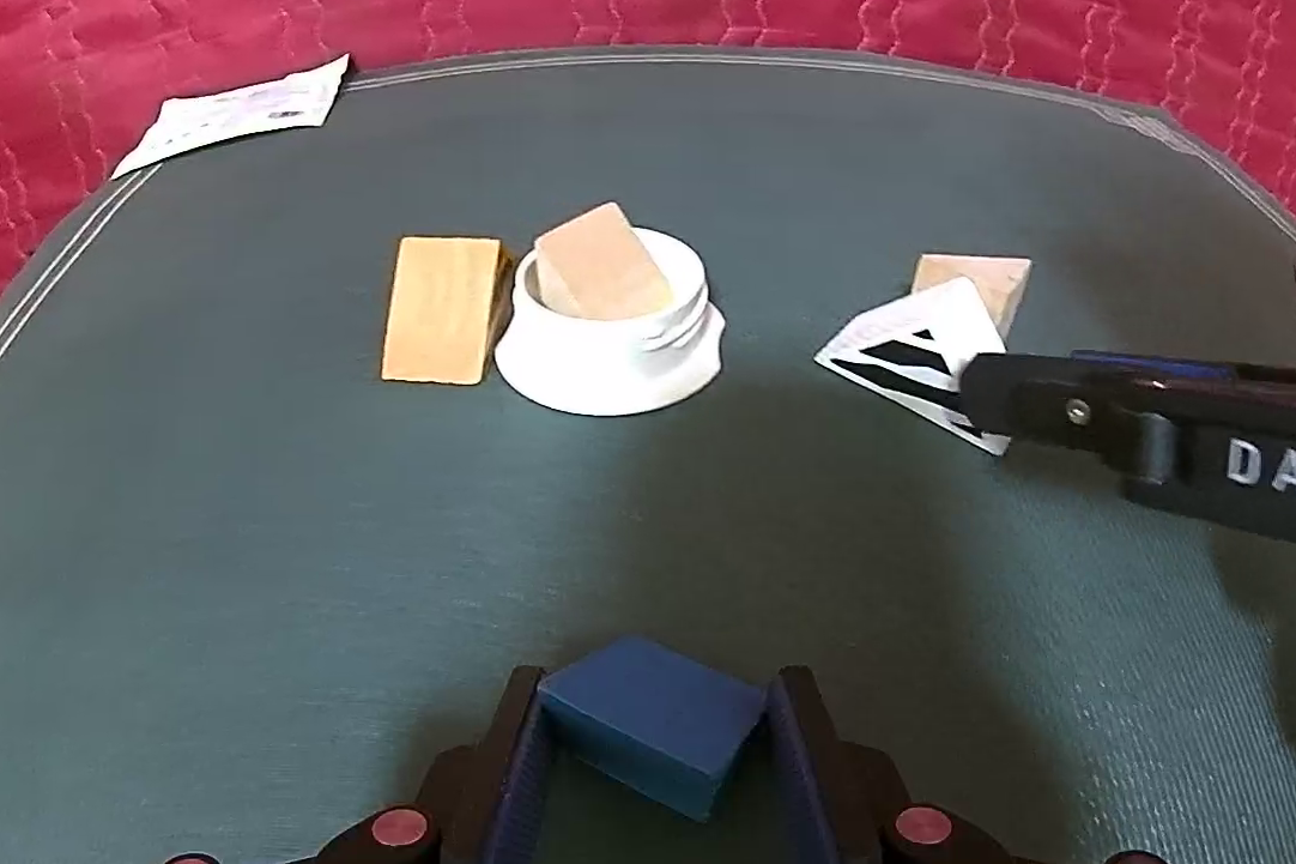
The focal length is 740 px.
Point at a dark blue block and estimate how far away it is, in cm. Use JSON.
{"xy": [653, 737], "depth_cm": 10.5}
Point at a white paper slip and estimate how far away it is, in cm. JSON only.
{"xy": [234, 120], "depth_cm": 34.9}
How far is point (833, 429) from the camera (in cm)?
18.6
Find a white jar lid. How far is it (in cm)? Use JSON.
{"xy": [611, 330], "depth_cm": 17.8}
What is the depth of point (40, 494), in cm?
16.4
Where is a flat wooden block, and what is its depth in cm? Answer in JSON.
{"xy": [440, 308], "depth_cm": 19.1}
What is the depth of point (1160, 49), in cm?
43.9
